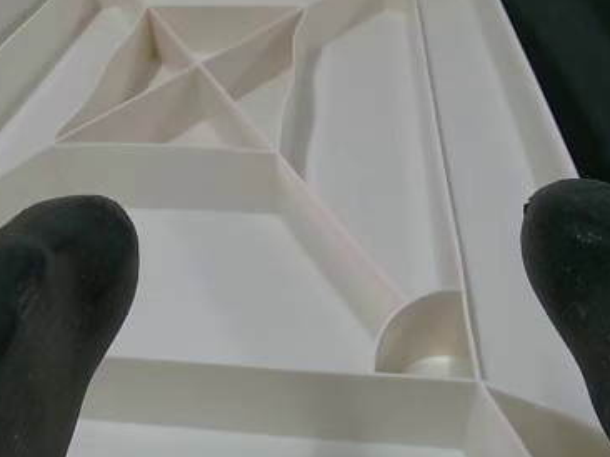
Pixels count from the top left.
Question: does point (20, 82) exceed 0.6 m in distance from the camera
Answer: no

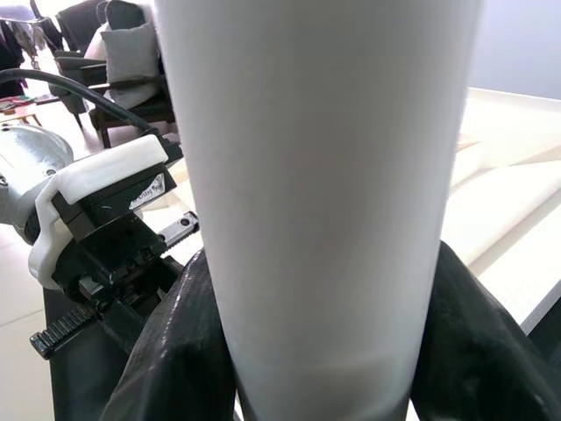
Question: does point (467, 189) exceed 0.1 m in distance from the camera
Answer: yes

